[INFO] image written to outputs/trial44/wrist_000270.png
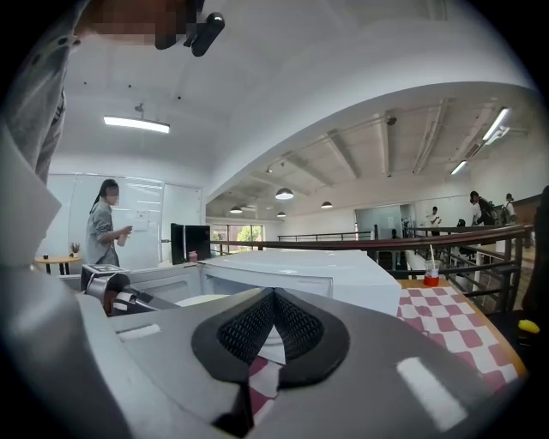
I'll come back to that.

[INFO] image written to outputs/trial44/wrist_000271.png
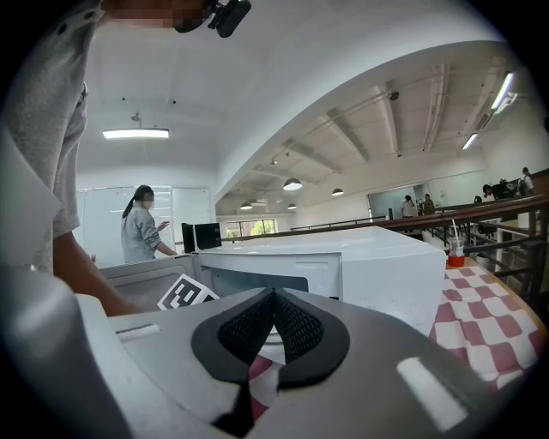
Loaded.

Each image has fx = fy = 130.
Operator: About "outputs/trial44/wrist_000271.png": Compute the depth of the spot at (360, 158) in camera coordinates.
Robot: Around 13.8 feet.
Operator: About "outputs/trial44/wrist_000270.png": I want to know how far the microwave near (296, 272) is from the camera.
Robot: It's 0.7 feet away.
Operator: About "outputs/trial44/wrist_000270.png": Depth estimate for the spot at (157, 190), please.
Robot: Close to 7.9 feet.
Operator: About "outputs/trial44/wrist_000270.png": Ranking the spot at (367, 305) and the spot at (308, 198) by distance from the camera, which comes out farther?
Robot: The spot at (308, 198), I'd say.
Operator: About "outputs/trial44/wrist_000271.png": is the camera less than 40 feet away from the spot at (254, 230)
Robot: Yes.
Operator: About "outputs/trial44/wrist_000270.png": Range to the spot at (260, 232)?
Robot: 17.0 feet.
